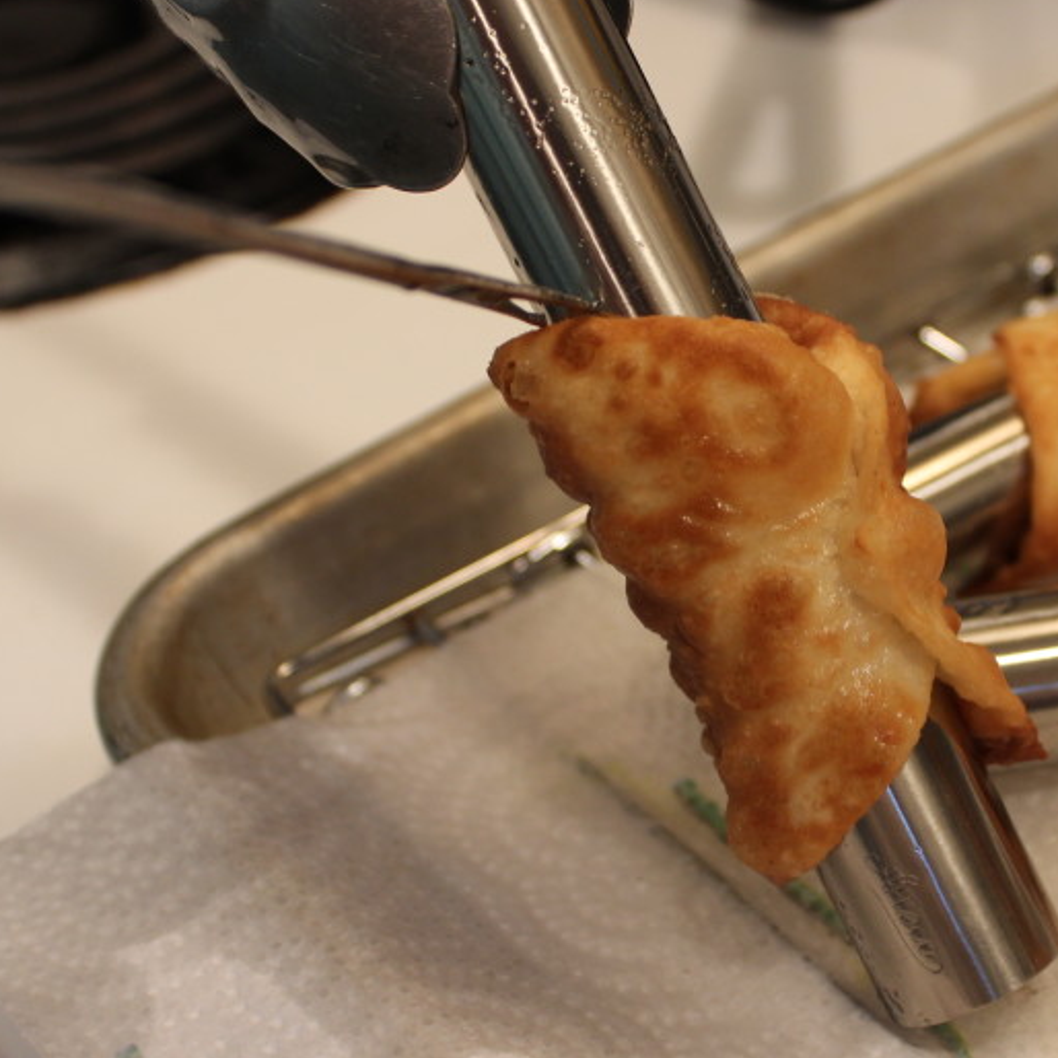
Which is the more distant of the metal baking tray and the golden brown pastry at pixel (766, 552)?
The metal baking tray, by depth.

